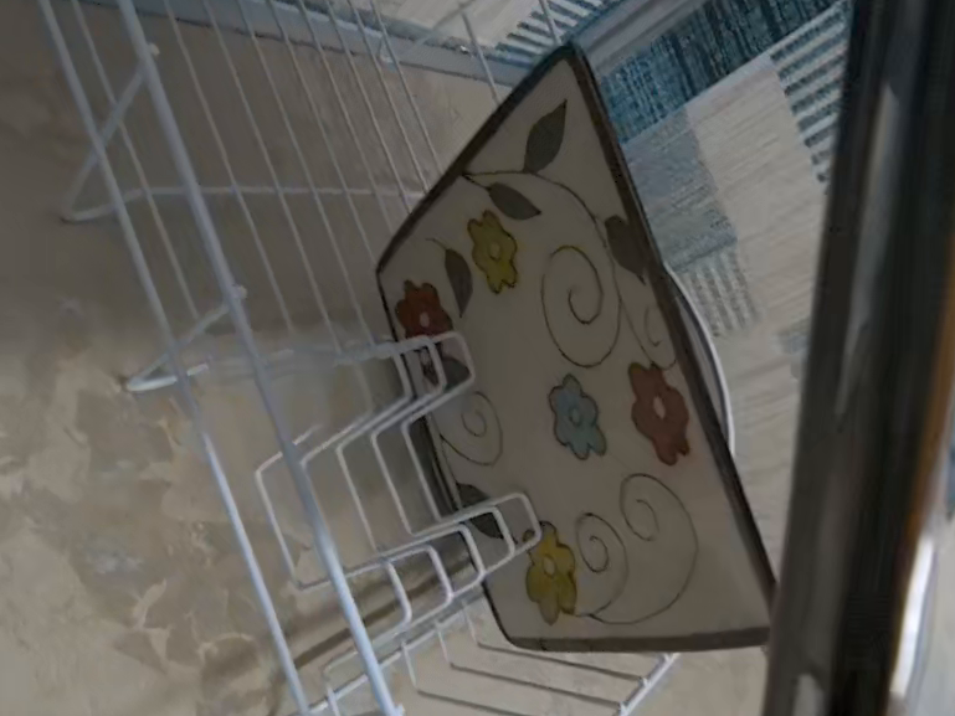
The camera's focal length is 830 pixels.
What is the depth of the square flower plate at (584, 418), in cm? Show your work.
Real size ≈ 21.3 cm
Edge pixels: (462, 155), (663, 649)
Size in pixels = √((663 − 462)² + (649 − 155)²) = 533 px
Depth = focal length × real size / size in pixels = 830 × 21.3 / 533 = 33.2 cm
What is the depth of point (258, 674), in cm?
36.7
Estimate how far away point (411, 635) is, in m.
0.438
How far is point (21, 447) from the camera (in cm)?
31.8
